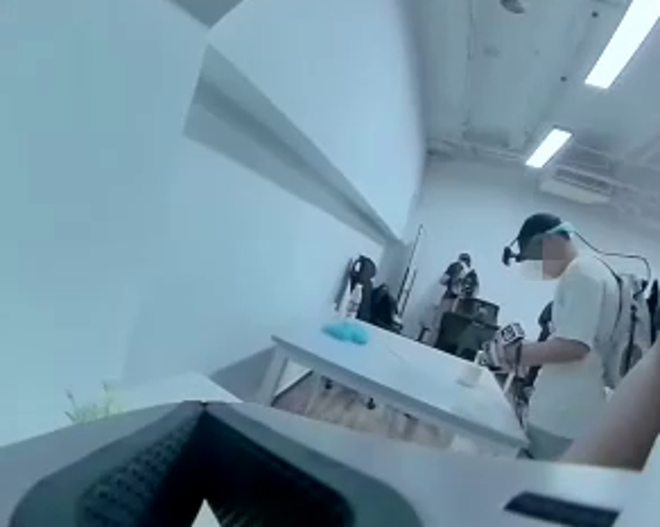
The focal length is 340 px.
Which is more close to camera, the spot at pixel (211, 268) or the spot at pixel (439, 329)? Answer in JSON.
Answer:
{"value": "spot at pixel (211, 268)"}
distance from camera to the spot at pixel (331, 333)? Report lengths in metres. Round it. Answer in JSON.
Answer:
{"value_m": 1.7}
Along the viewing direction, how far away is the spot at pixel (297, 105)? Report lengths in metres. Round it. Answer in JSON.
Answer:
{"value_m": 0.9}
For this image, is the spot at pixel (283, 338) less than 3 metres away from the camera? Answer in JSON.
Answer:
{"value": true}
